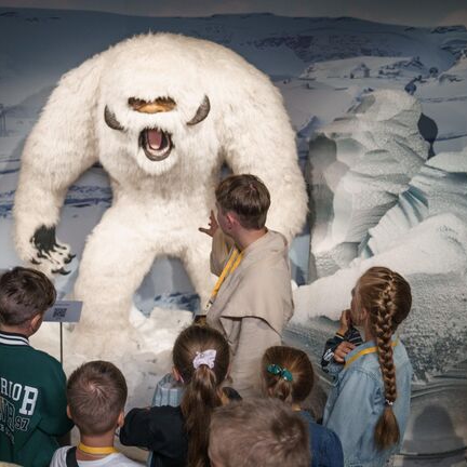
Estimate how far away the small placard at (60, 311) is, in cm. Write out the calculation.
Edges: (45, 312), (81, 313)
Actual span: about 14.7 cm
Span in the image = sqrt((81 - 45)^2 + (313 - 312)^2) = 36 px
Focal length: about 720 px
Depth = focal length * actual span / span in the image = 720 * 14.7 / 36 = 294.0 cm
